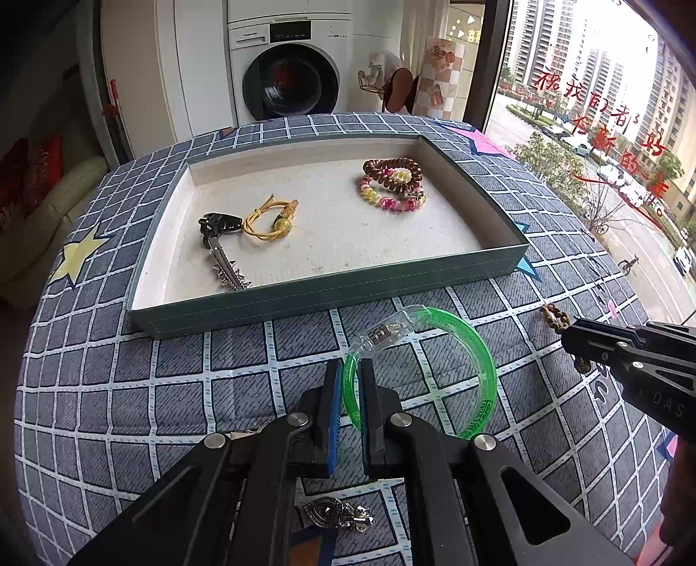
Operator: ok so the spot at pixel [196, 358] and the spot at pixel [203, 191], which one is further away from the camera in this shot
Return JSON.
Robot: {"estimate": "spot at pixel [203, 191]"}
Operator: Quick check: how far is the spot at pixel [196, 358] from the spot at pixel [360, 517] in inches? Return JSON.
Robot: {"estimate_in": 5.2}
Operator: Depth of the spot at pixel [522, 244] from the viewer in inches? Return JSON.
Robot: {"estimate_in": 6.7}
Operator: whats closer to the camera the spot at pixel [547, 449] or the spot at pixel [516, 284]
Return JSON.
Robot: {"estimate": "spot at pixel [547, 449]"}
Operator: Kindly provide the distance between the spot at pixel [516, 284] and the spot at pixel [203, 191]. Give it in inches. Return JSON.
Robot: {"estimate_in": 12.9}
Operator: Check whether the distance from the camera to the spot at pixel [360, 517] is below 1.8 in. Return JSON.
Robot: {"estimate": false}
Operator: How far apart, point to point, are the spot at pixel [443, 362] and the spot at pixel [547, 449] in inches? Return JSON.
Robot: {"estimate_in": 3.8}
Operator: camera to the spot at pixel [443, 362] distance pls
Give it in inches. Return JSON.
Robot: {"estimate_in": 6.1}
